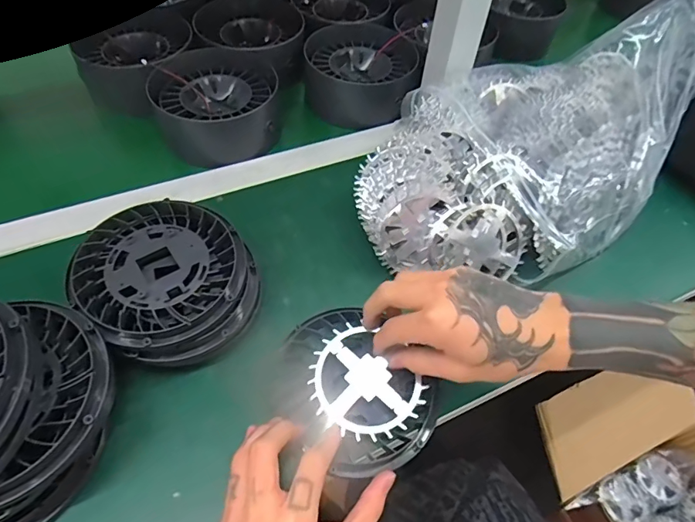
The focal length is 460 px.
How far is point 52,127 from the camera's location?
3.800ft

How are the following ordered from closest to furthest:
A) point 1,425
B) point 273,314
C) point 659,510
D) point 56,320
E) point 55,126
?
1. point 1,425
2. point 56,320
3. point 273,314
4. point 659,510
5. point 55,126

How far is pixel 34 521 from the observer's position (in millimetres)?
295

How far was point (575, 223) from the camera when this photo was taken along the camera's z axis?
1.382ft

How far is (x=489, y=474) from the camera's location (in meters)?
0.47

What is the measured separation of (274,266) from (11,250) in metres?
0.25

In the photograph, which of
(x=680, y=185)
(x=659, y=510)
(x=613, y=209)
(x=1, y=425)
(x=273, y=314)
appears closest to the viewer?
(x=1, y=425)

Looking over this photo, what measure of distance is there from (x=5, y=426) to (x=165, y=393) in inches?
4.46

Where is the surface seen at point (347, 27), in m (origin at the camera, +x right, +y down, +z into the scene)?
(-0.001, -0.323, 0.631)

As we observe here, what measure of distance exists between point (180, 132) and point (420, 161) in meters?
0.27

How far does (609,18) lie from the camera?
2.860 feet

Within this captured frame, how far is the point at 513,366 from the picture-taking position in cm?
29.6

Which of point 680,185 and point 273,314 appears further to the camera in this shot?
point 680,185

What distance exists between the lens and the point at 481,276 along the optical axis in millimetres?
318

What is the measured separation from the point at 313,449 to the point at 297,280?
166 millimetres

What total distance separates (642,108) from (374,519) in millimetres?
466

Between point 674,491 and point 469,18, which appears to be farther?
point 674,491

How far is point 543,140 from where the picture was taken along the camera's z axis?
1.485 feet

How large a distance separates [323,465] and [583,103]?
1.542 feet

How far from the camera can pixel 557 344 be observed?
0.29 metres

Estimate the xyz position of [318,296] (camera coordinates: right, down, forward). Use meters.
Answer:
(-0.026, 0.032, 0.410)

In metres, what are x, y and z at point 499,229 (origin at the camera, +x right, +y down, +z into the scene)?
(0.139, -0.029, 0.417)

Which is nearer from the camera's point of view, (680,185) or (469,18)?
(469,18)
